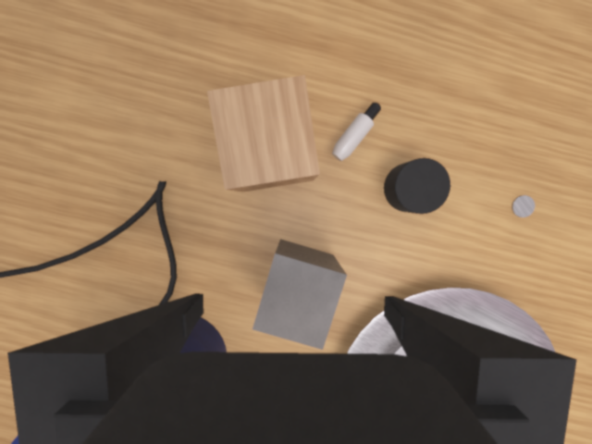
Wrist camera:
### please estimate depth for the plug at (x=355, y=132)
Roughly is fine.
Close to 20 centimetres.

### Depth-wise, the block at (x=301, y=294) or the spot at (x=12, y=338): which comes first?
That's the block at (x=301, y=294).

### Compare the cylinder at (x=417, y=186) with the spot at (x=112, y=312): which one is closer to the camera?
That's the cylinder at (x=417, y=186).

### If I'm looking through this camera, how far away is the spot at (x=20, y=119)? Roughly is fine.
I'd say 21 centimetres.

### Along the viewing direction, how far away is the coin at (x=523, y=206)? Roughly is fine.
I'd estimate 22 centimetres.

### Give the depth of the spot at (x=365, y=260) relative to the camera. Roughly is fine.
Its depth is about 22 centimetres.

